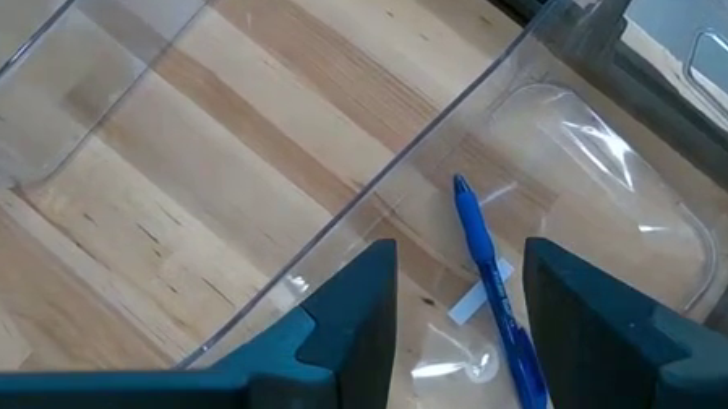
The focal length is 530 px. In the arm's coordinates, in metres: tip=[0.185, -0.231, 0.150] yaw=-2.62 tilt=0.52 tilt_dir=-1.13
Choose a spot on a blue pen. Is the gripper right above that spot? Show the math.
Blue pen: pixel (521, 354)
Where the gripper would land: (424, 254)
Error right in the image ≈ 0.047 m
Error up in the image ≈ -0.049 m
Image right, in the arm's axes = (cos(yaw), sin(yaw)) = (cos(-2.62), sin(-2.62)) = (-0.867, -0.498)
Image up, in the arm's axes = (-sin(yaw), cos(yaw)) = (0.498, -0.867)
Move = error right · image right + error up · image up = 0.047 · (-0.867, -0.498) + (-0.049) · (0.498, -0.867) = (-0.065, 0.019) m
New position = tip + move = (0.185, -0.231) + (-0.065, 0.019) = (0.120, -0.212) m
Length of the move = √((-0.065)² + 0.019²) = 0.068 m
Lined up (within 0.02 m)? 0.068 ≥ 0.02, so no
